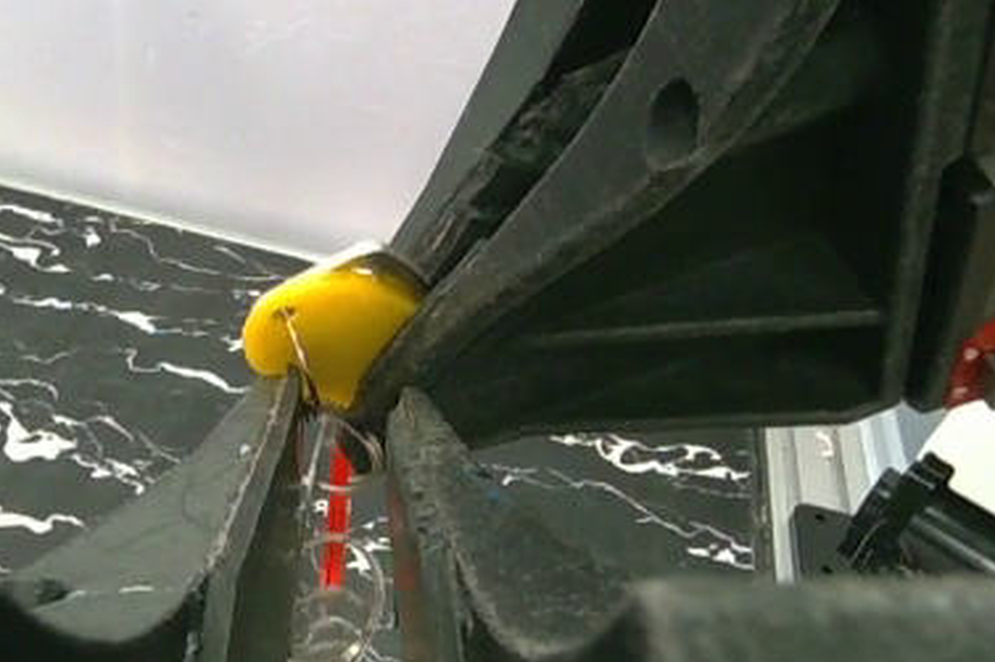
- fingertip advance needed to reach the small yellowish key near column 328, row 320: 0.2 inches
